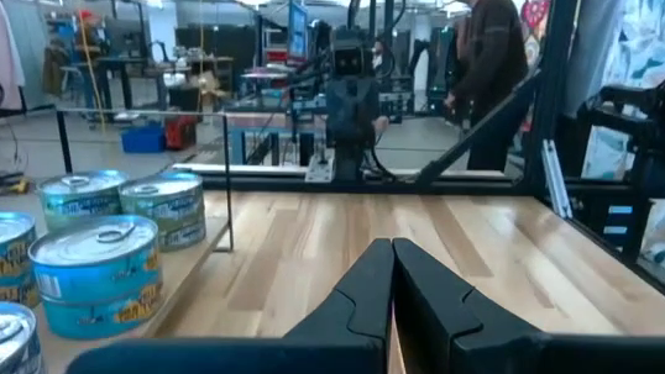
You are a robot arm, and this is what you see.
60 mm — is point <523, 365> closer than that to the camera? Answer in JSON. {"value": true}
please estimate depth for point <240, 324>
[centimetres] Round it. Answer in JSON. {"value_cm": 39}
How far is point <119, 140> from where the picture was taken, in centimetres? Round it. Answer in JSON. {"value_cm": 479}
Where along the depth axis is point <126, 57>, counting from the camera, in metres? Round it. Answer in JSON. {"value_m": 4.34}
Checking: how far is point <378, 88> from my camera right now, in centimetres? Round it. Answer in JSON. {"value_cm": 59}
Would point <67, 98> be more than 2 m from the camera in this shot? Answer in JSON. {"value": true}
